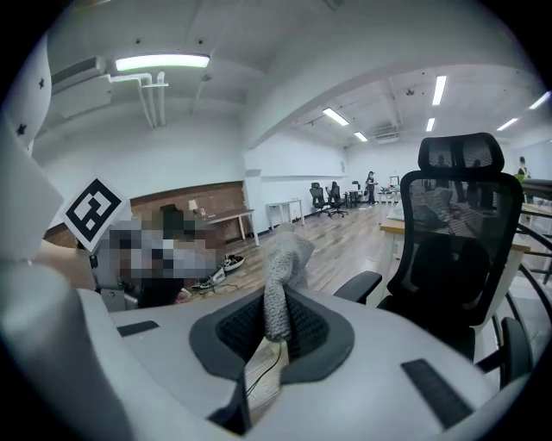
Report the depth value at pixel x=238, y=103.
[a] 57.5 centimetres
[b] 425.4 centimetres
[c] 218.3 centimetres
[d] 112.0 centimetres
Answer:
[c] 218.3 centimetres
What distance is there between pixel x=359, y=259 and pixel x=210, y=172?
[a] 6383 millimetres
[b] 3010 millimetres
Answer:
[b] 3010 millimetres
